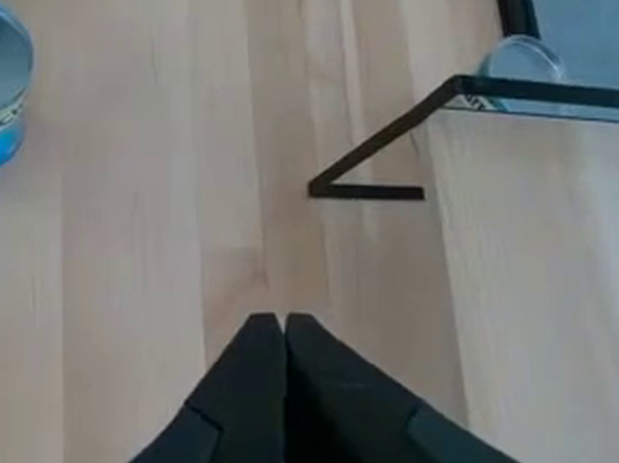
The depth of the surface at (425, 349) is 53.4cm.
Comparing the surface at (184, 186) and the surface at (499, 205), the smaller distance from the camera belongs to the surface at (499, 205).
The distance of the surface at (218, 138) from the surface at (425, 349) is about 21.6cm.
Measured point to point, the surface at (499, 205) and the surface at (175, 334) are 21.5cm apart.
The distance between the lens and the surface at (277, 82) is 54.2cm.
